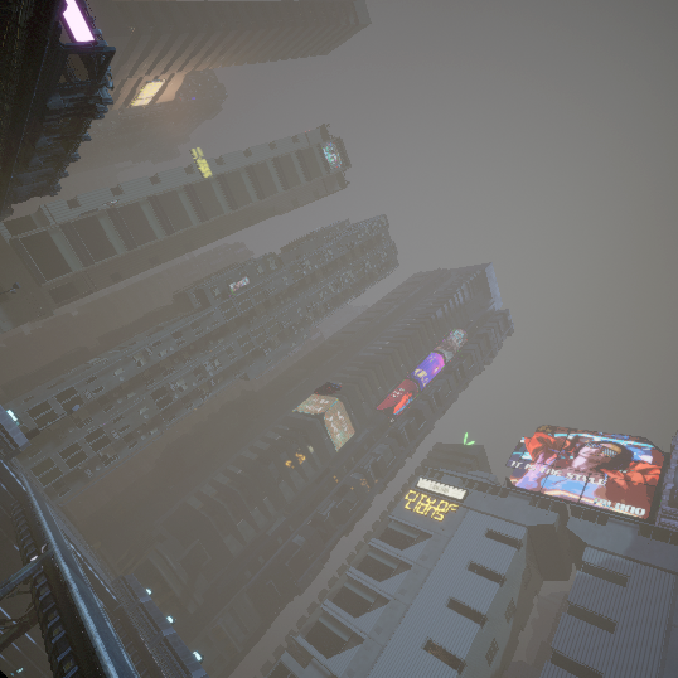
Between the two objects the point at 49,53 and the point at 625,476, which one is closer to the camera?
the point at 49,53

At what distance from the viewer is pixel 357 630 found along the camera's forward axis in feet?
176

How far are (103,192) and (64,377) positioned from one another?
84.5 ft

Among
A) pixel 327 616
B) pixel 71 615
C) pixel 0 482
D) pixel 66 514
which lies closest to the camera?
pixel 71 615

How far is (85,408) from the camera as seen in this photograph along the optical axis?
4930 centimetres

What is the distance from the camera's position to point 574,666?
139 feet

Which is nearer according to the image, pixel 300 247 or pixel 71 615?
pixel 71 615

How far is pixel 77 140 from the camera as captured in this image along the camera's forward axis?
21.0 m

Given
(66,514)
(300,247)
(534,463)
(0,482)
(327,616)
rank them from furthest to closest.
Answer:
(300,247), (534,463), (327,616), (66,514), (0,482)

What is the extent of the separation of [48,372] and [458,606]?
66.5 m

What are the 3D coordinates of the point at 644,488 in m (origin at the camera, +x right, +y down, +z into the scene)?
(43.03, 21.16, 57.67)

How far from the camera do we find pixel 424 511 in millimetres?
67772

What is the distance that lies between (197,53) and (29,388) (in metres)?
57.7

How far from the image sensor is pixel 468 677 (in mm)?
46874

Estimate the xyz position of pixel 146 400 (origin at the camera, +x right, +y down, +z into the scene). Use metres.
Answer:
(-25.73, 8.22, 52.91)

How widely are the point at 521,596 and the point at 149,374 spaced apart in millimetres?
60916

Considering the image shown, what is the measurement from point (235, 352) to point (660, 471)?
64882 mm

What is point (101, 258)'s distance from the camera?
52.1 meters

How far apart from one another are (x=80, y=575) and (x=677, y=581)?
59.9 m

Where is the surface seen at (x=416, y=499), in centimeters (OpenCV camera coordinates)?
(1359, 2848, 7096)

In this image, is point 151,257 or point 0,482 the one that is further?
point 151,257

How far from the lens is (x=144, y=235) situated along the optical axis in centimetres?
5593

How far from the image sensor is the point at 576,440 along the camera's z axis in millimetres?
70111
